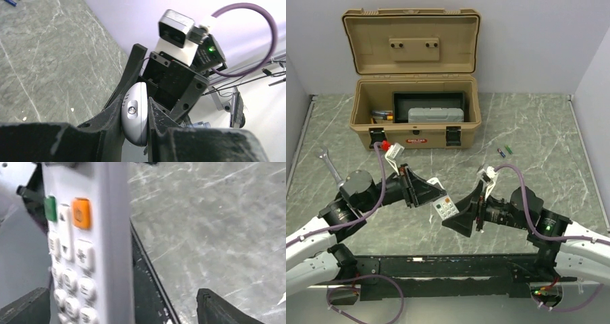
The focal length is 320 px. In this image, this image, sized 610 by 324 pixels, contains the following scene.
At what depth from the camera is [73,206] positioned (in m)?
0.108

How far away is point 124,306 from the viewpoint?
113mm

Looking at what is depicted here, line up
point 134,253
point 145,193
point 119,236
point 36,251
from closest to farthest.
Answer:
point 119,236
point 134,253
point 145,193
point 36,251

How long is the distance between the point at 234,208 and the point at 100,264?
0.334 meters

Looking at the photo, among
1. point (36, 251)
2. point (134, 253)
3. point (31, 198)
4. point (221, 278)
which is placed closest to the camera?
point (221, 278)

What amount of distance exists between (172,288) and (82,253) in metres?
0.304

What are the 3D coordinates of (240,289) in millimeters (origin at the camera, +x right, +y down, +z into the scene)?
(106, 51, 355)

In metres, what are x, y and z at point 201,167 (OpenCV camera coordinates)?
(0.085, -0.110, 0.477)

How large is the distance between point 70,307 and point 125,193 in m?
0.049

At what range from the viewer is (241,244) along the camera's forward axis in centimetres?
38.1

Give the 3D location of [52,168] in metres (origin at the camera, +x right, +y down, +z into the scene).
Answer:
(-0.033, -0.027, 0.118)

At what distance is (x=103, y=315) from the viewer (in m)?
0.110

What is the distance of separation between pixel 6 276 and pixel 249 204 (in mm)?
478

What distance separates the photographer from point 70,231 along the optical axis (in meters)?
0.115

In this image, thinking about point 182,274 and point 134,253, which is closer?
point 182,274

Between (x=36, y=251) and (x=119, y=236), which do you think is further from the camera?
(x=36, y=251)

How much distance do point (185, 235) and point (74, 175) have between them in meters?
0.337

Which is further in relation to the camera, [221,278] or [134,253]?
[134,253]

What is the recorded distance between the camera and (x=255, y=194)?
403 millimetres

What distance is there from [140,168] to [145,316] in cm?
27.0

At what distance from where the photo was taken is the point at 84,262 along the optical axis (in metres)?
0.109

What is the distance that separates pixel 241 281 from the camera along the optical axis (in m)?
0.358

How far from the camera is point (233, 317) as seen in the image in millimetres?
104
